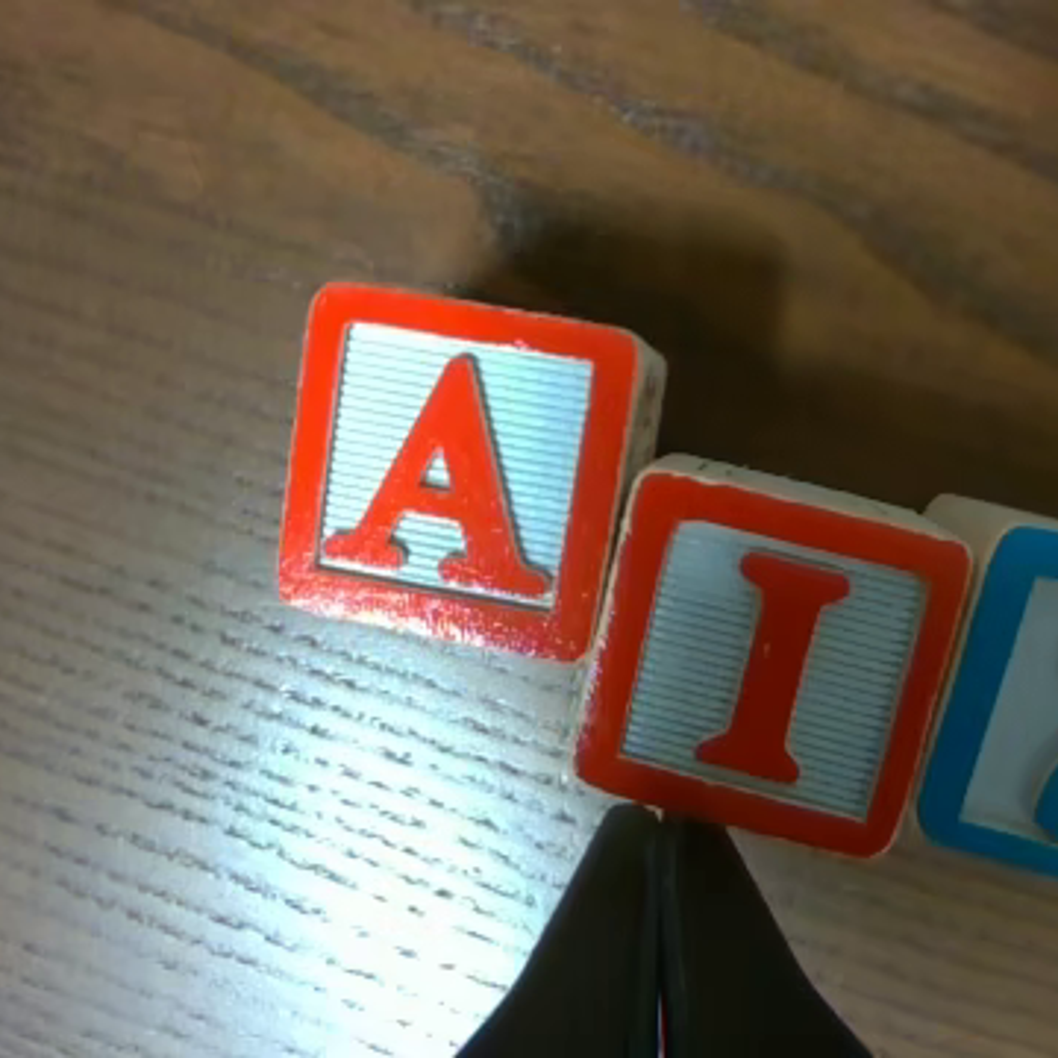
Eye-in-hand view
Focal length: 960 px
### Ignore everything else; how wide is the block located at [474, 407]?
3.0 cm

